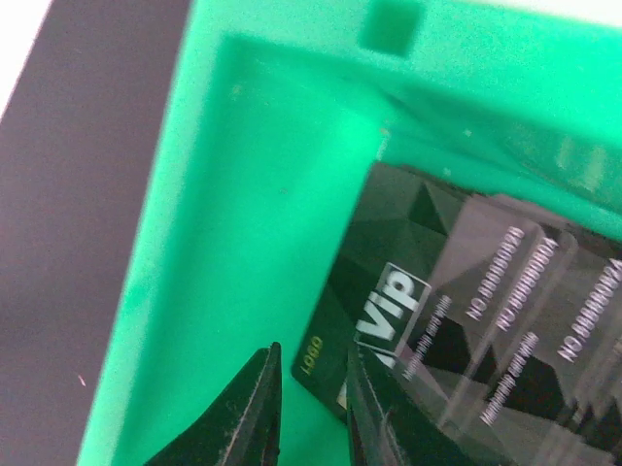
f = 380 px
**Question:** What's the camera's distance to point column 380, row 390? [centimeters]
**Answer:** 6.6 cm

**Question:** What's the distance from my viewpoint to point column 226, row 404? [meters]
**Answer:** 0.061 m

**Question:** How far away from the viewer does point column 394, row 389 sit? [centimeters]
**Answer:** 6.6 cm

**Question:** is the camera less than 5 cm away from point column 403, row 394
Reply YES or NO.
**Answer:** NO

